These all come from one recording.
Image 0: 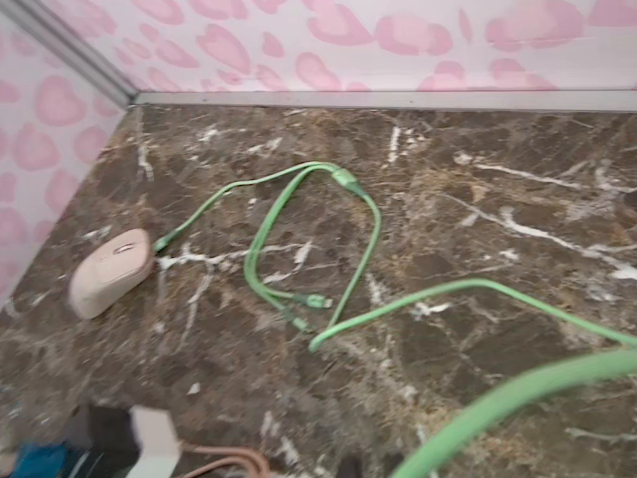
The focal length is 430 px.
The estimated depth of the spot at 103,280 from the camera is 19.1 in.
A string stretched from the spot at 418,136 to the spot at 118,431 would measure 12.0 in.
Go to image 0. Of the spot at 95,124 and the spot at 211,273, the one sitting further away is the spot at 95,124.
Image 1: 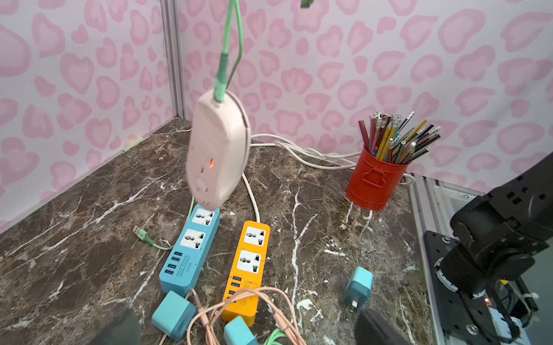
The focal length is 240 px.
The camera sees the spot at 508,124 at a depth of 23.8 in.
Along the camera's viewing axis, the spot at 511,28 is 20.8 in out.
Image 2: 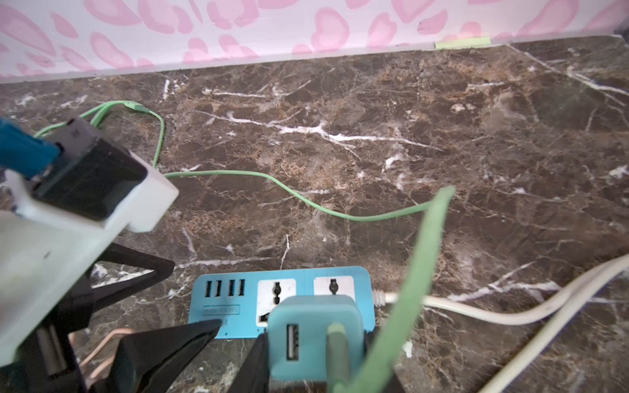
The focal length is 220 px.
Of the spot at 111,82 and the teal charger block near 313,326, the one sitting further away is the spot at 111,82.
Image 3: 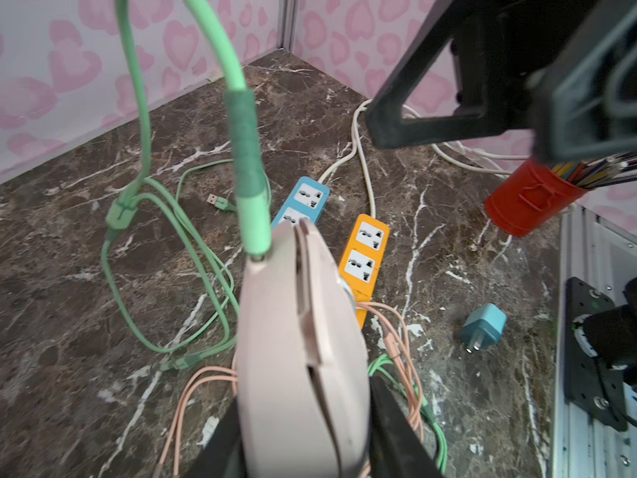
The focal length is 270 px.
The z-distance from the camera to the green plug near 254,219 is 2.3 in.
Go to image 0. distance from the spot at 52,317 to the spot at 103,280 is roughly 4.8 in
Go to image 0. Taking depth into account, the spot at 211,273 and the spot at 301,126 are 6.9 in apart.
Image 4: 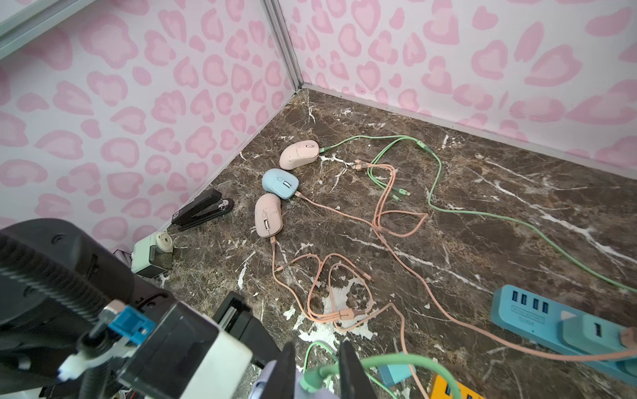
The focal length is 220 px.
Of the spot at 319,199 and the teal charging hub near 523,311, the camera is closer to the teal charging hub near 523,311.
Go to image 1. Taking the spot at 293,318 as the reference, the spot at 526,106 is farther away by 10.4 in.
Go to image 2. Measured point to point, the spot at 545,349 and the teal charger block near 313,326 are 8.7 in apart.
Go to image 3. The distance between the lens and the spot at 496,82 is 4.6 in.
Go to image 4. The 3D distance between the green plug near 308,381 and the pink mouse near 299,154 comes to 19.9 in.
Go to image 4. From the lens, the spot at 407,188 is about 18.1 in away.
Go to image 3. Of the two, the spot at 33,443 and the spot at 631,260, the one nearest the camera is the spot at 33,443.
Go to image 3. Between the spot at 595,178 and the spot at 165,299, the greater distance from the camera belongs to the spot at 595,178.
